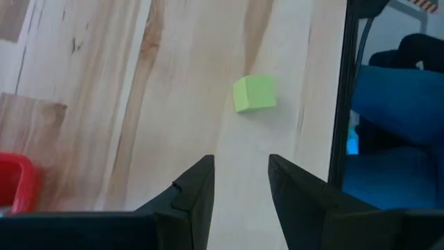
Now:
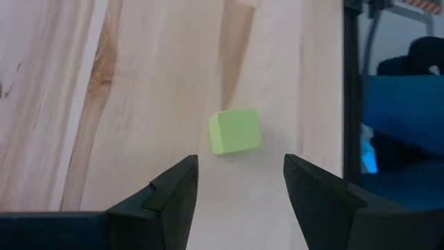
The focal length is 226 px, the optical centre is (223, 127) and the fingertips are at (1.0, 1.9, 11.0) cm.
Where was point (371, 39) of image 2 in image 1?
[366, 36]
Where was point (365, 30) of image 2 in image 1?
[364, 26]
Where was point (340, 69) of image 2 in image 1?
[339, 56]
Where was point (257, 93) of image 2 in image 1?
[272, 64]
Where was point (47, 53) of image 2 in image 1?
[109, 15]
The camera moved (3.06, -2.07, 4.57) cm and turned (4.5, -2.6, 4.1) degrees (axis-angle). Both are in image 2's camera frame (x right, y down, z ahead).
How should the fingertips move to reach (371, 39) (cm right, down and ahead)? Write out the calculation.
In image 1: (366, 36)
Lens distortion: small
Without the rotation = (366, 36) rotated by (-4.5, 2.6, -4.1) degrees = (370, 43)
Disparity in y = 43 - 39 = 4 px, too small to triangulate
Estimated depth ~ 24.2 cm
Right of the camera ~ 16.1 cm
Down from the camera ~ -9.5 cm
Offset = (right, down, depth) - fingertips = (16.1, -9.5, 24.2) - (1.0, 1.9, 11.0) = (15.1, -11.4, 13.2) cm
Between the fingers? no
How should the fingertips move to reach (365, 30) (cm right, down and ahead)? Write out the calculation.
In image 1: (364, 26)
Lens distortion: small
Without the rotation = (364, 26) rotated by (-4.5, 2.6, -4.1) degrees = (367, 34)
Disparity in y = 34 - 30 = 4 px, too small to triangulate
Estimated depth ~ 24.3 cm
Right of the camera ~ 15.6 cm
Down from the camera ~ -10.5 cm
Offset = (right, down, depth) - fingertips = (15.6, -10.5, 24.3) - (1.0, 1.9, 11.0) = (14.6, -12.4, 13.3) cm
Between the fingers? no
